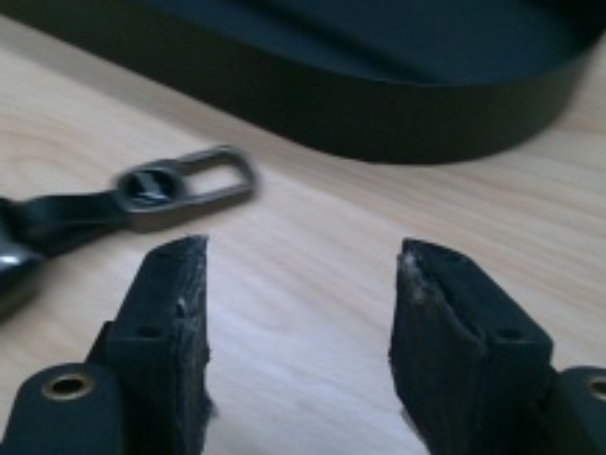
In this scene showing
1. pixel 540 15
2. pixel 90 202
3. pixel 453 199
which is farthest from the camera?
pixel 540 15

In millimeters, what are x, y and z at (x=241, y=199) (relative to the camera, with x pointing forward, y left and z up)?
(181, 19, 8)

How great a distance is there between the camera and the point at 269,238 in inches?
6.80

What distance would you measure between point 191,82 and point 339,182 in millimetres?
63

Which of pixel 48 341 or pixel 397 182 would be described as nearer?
pixel 48 341

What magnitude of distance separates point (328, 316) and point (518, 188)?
79 mm

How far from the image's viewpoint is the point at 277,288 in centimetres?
16.1

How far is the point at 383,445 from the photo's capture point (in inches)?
5.32

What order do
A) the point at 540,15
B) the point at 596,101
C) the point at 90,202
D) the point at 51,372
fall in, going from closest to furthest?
the point at 51,372
the point at 90,202
the point at 596,101
the point at 540,15

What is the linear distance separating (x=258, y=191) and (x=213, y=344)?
55mm

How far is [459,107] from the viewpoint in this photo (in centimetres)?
18.1

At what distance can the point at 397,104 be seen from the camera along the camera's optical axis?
0.588 feet

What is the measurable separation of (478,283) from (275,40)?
173mm

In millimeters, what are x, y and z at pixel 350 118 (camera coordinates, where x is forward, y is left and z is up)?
(185, -14, 32)

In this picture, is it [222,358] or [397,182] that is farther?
[397,182]

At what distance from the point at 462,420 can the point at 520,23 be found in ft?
0.711

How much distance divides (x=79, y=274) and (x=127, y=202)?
0.93 inches

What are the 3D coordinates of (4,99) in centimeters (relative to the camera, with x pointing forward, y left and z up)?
(20.5, 10.4, 4.5)

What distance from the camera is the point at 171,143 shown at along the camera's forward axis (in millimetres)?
196

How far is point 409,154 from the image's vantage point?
194 mm

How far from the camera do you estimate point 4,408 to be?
0.132 meters

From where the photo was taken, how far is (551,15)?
0.853 ft

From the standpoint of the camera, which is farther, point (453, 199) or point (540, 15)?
point (540, 15)
